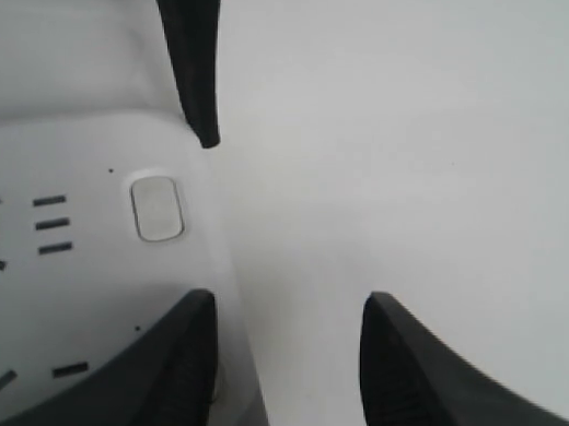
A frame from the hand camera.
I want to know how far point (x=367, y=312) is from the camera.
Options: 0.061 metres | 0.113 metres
0.113 metres
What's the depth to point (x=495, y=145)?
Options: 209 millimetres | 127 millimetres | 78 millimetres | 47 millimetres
209 millimetres
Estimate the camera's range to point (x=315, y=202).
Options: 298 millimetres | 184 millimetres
184 millimetres
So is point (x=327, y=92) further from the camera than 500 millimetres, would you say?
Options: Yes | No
No
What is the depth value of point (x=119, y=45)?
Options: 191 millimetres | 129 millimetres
191 millimetres
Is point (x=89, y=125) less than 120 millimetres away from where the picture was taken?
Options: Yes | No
No
